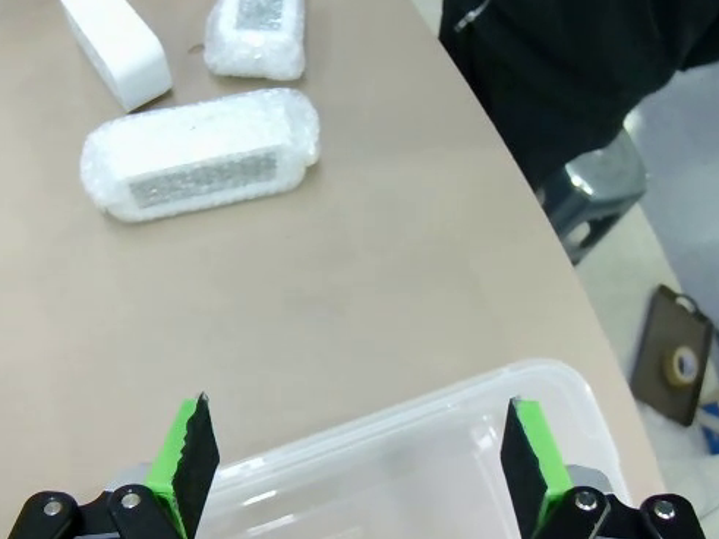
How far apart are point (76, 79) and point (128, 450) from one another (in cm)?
34.4

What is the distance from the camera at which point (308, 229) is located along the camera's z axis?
42.2 cm

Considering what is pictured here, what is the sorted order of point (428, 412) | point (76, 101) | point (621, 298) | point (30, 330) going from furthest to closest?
point (621, 298) → point (76, 101) → point (30, 330) → point (428, 412)

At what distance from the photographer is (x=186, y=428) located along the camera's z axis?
0.119 m

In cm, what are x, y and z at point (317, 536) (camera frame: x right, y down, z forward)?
(-2.8, 18.8, 34.1)

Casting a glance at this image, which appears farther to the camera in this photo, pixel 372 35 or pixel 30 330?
pixel 372 35

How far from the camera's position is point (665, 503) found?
86mm

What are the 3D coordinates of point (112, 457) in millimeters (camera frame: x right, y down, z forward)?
(-175, 136, 336)

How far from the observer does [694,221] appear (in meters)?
1.686

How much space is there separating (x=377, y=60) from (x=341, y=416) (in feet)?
1.100

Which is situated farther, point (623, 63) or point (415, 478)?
point (623, 63)

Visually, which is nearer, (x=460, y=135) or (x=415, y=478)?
(x=415, y=478)

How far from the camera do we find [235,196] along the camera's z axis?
0.409m

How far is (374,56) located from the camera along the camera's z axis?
0.499m

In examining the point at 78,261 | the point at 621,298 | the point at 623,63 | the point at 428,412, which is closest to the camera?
the point at 428,412

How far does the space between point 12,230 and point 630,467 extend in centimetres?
56.1

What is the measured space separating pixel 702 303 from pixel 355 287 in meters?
1.656

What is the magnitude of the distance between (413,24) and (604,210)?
0.827 m

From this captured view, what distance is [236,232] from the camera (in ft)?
1.350

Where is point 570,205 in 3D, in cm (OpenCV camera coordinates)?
(47.2, -13.9, 112.1)

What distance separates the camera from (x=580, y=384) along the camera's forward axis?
305mm

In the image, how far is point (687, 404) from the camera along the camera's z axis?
1.399m

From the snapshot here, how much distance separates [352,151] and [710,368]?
1.624 meters
